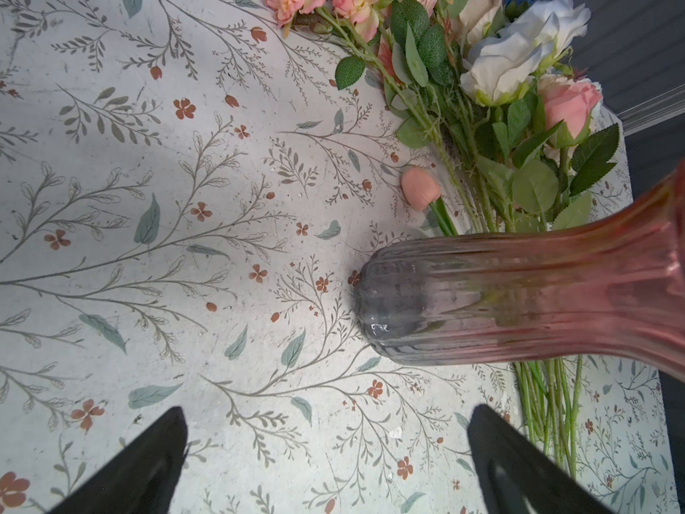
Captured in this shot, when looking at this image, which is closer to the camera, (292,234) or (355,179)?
(292,234)

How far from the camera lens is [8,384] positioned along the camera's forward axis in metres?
0.153

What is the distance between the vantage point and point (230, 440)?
204 mm

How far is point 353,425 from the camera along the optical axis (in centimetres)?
25.2

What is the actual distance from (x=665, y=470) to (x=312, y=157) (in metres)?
0.747

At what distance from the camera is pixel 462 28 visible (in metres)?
0.315

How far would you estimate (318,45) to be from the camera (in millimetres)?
298

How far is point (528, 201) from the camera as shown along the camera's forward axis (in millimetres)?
341

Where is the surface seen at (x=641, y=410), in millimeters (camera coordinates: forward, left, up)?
(502, -493, -237)

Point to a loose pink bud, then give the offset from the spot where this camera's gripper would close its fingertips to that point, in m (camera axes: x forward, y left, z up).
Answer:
(418,186), offset (0.201, -0.082, 0.117)

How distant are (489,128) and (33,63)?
0.390 meters

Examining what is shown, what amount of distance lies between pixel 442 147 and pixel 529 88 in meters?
0.092

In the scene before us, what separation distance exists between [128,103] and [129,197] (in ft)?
0.223

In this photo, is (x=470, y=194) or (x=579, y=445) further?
(x=579, y=445)

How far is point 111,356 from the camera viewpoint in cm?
17.8

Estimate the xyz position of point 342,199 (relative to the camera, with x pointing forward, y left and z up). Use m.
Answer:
(0.283, 0.001, 0.052)

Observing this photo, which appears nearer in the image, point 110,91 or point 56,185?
point 56,185

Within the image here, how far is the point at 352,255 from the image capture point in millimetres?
279

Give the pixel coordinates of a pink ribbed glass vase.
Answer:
(540, 302)
